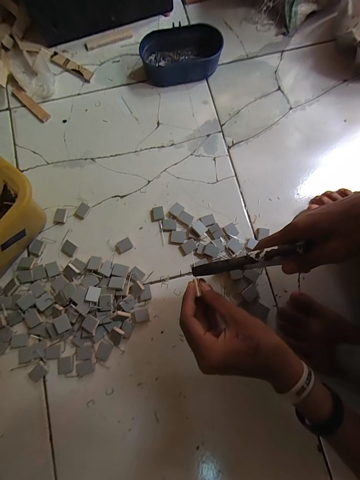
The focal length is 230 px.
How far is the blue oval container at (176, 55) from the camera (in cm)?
44.0
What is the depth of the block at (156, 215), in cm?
40.7
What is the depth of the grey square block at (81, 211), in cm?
40.6
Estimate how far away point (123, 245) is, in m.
0.391
